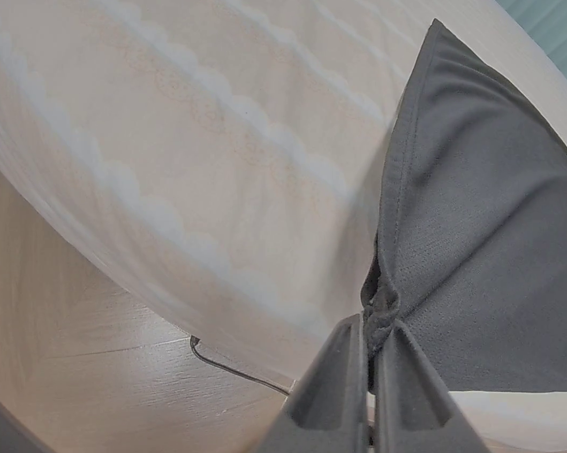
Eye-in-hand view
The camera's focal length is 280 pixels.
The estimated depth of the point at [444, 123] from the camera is 203 millimetres.
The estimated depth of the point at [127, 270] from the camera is 183 millimetres.
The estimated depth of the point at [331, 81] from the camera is 187 millimetres.
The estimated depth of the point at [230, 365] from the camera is 488 millimetres.
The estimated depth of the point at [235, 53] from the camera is 167 millimetres.
